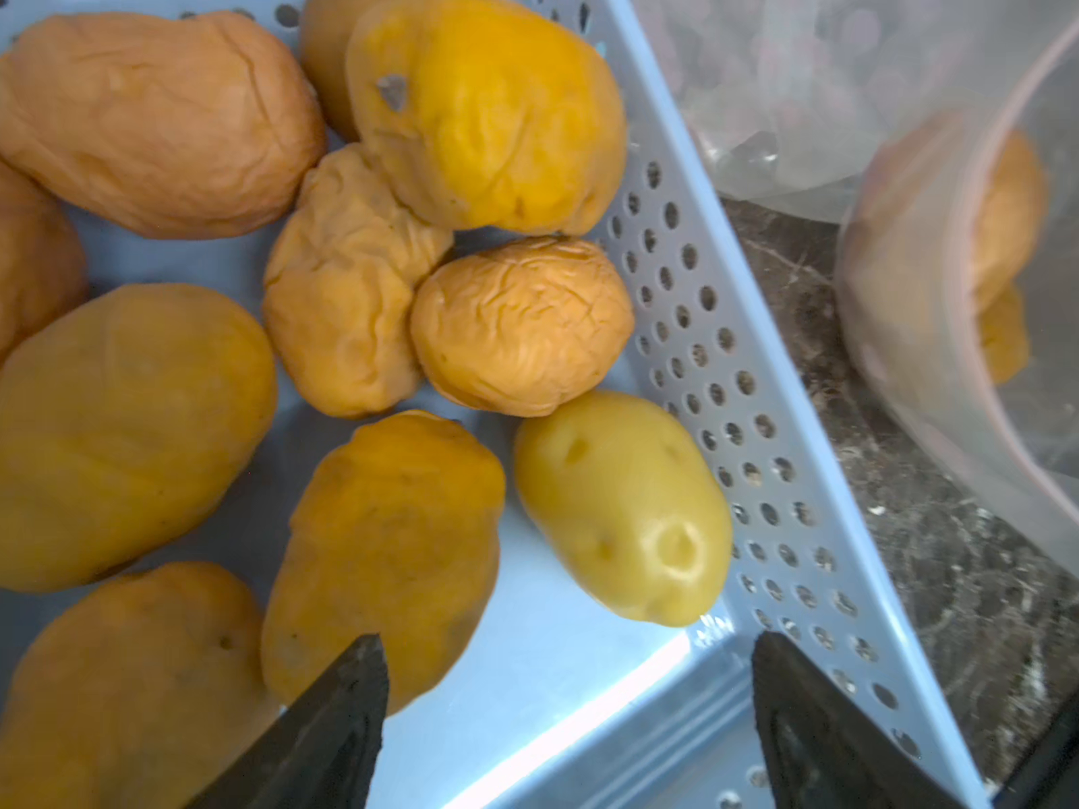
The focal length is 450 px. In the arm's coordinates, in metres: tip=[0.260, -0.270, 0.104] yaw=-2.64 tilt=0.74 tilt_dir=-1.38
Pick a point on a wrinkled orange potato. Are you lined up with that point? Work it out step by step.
Wrinkled orange potato: at (522, 313)
Where the gripper would land if lowered straight down: (508, 591)
Error right in the image ≈ -0.007 m (measured in the arm's xy plane; from this camera angle, the point appears right of the landing spot)
Error up in the image ≈ 0.083 m
Image right, in the arm's axes = (cos(yaw), sin(yaw)) = (cos(-2.64), sin(-2.64)) = (-0.877, -0.481)
Image up, in the arm's axes = (-sin(yaw), cos(yaw)) = (0.481, -0.877)
Move = error right × image right + error up × image up = -0.007 × (-0.877, -0.481) + 0.083 × (0.481, -0.877) = (0.046, -0.069) m
Target = tip + move = (0.260, -0.270) + (0.046, -0.069) = (0.306, -0.339) m
Length of the move = √(0.046² + (-0.069)²) = 0.083 m
Lined up (within 0.02 m)? 0.083 ≥ 0.02, so no
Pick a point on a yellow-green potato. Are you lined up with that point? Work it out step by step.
Yellow-green potato: at (622, 498)
Where the gripper would land if lowered straight down: (508, 591)
Error right in the image ≈ 0.030 m
Error up in the image ≈ 0.032 m
Image right, in the arm's axes = (cos(yaw), sin(yaw)) = (cos(-2.64), sin(-2.64)) = (-0.877, -0.481)
Image up, in the arm's axes = (-sin(yaw), cos(yaw)) = (0.481, -0.877)
Move = error right × image right + error up × image up = 0.030 × (-0.877, -0.481) + 0.032 × (0.481, -0.877) = (-0.011, -0.042) m
Target = tip + move = (0.260, -0.270) + (-0.011, -0.042) = (0.249, -0.312) m
Length of the move = √((-0.011)² + (-0.042)²) = 0.043 m
Lined up (within 0.02 m)? 0.043 ≥ 0.02, so no
